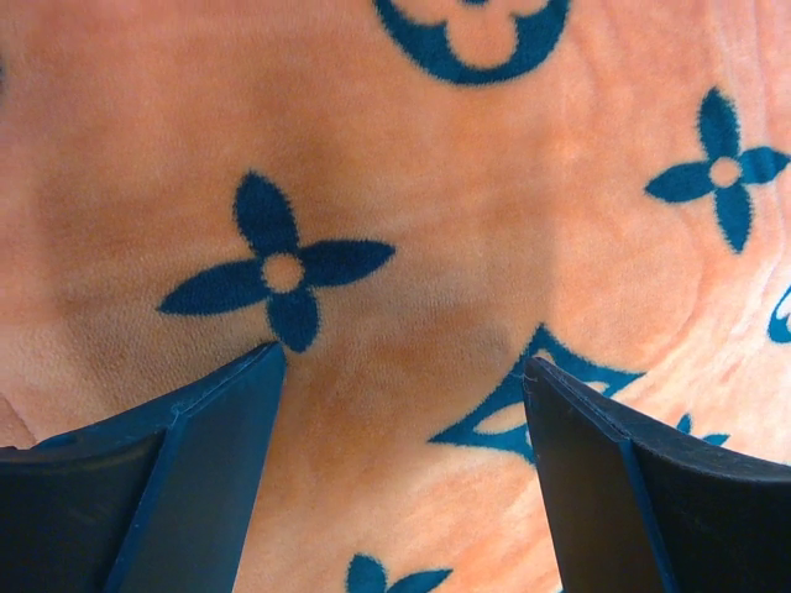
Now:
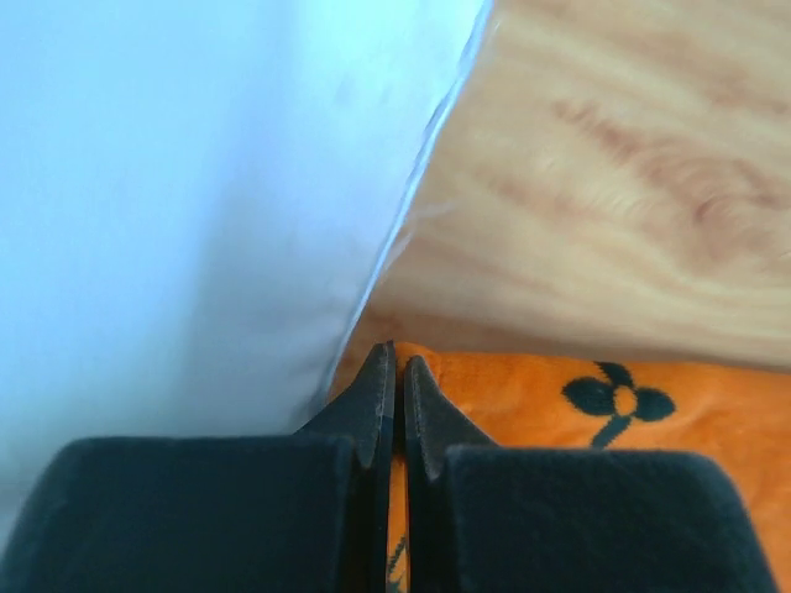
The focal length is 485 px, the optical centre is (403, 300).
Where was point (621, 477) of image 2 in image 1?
on the gripper
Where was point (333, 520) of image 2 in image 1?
on the gripper
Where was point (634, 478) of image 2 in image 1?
on the gripper
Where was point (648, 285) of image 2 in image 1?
out of view
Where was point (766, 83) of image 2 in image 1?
out of view
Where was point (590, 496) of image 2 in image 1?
on the gripper
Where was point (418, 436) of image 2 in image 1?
on the gripper
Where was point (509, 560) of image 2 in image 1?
on the gripper
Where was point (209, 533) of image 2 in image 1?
on the gripper
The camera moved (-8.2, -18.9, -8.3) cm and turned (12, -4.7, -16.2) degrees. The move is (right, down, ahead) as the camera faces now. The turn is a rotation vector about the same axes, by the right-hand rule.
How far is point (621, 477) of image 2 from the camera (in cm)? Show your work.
Same point in image 1: it moves with the camera, so can't triangulate
Depth by eye ≈ 3.3 cm
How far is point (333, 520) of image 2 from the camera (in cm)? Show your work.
Same point in image 1: it moves with the camera, so can't triangulate
Depth by eye ≈ 3.4 cm
